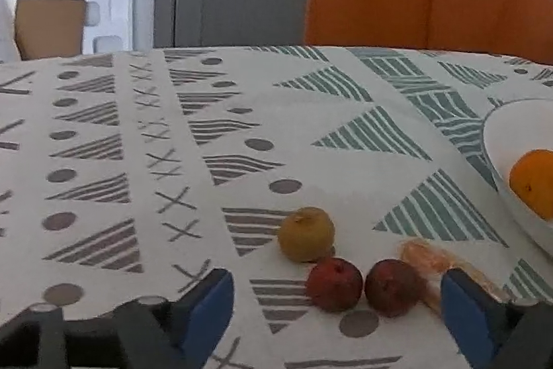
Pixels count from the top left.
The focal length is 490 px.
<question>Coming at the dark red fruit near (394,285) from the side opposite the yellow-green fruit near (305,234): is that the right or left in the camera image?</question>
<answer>right</answer>
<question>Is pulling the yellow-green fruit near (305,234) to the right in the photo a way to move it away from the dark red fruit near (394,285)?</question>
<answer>no</answer>
